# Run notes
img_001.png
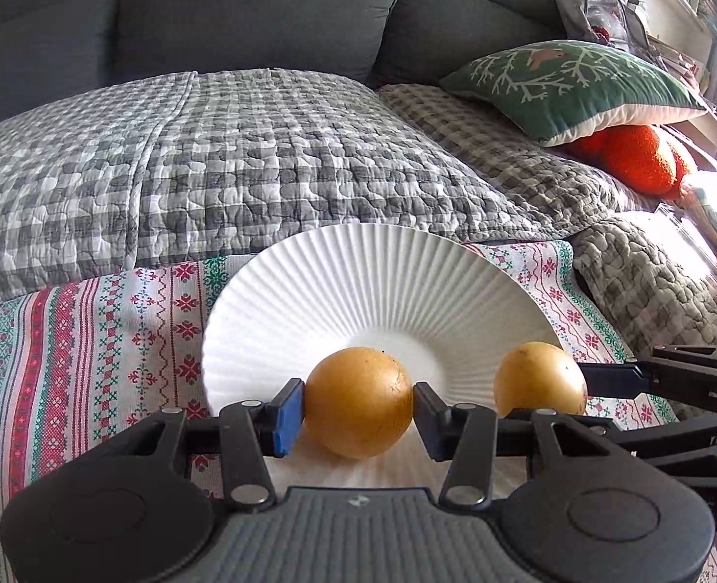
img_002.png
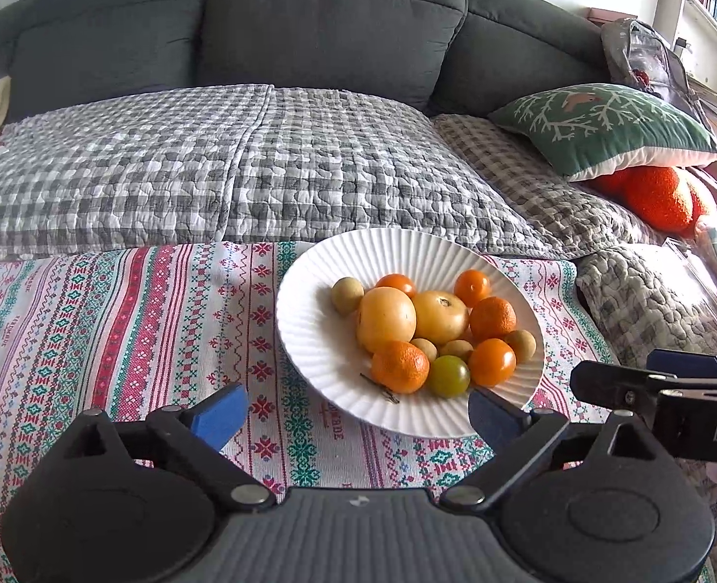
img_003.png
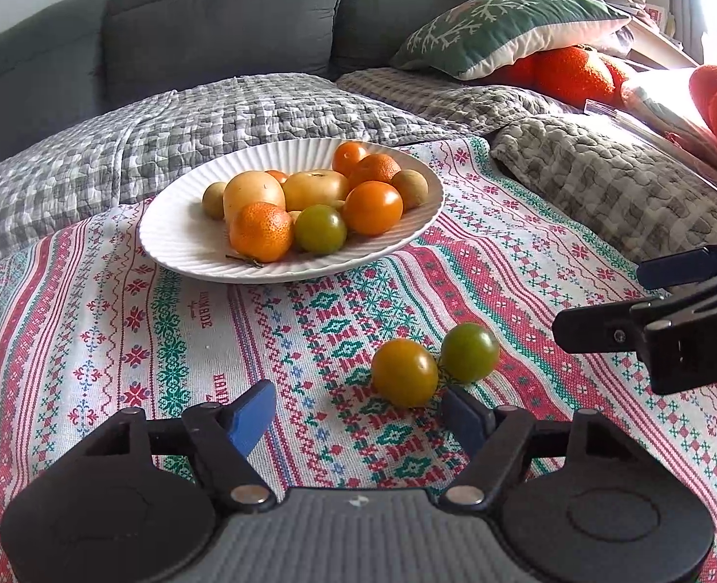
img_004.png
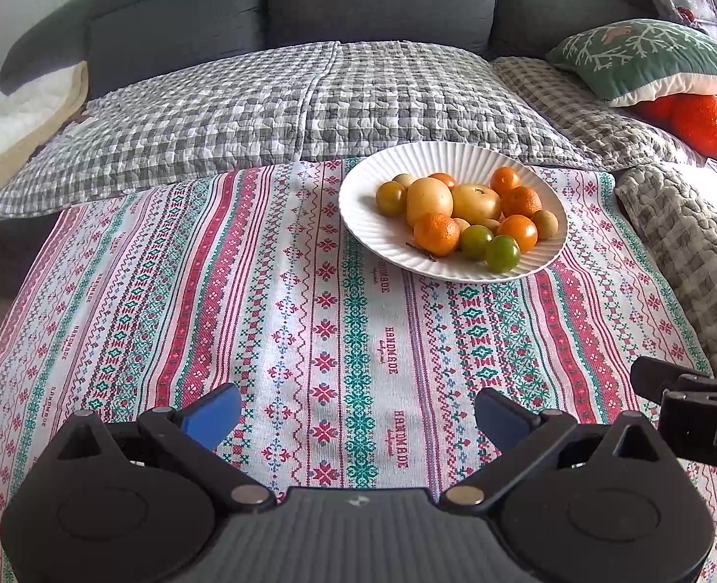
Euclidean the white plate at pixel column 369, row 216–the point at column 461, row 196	8.6 centimeters
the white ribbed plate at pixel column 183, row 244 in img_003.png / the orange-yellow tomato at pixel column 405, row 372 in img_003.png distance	16.0 centimeters
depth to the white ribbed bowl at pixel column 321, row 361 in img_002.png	23.7 centimeters
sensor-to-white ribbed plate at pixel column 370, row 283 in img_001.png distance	25.2 centimeters
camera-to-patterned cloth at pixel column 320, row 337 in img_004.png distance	27.5 centimeters
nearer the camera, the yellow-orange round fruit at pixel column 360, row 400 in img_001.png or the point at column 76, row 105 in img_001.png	the yellow-orange round fruit at pixel column 360, row 400 in img_001.png
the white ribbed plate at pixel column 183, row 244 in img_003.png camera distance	21.4 centimeters
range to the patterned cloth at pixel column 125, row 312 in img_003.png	20.0 centimeters
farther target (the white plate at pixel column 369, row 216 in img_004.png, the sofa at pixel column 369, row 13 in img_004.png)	the sofa
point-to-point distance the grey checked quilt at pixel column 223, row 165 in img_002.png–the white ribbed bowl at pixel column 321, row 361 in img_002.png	24.6 centimeters
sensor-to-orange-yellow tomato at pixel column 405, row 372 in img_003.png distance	15.0 centimeters
